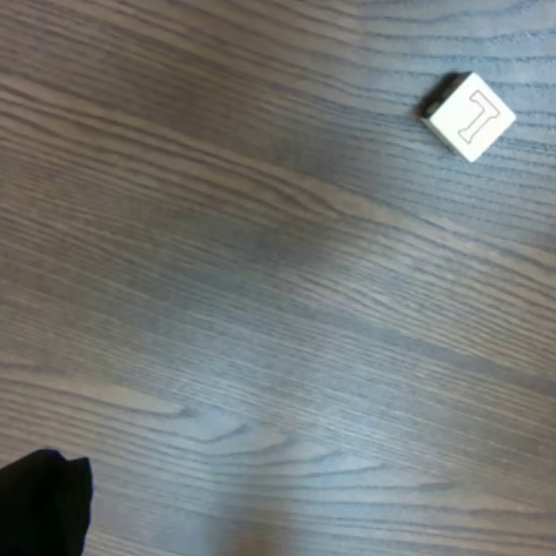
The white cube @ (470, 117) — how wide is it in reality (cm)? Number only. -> 3.3
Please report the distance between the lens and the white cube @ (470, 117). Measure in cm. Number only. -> 25.3
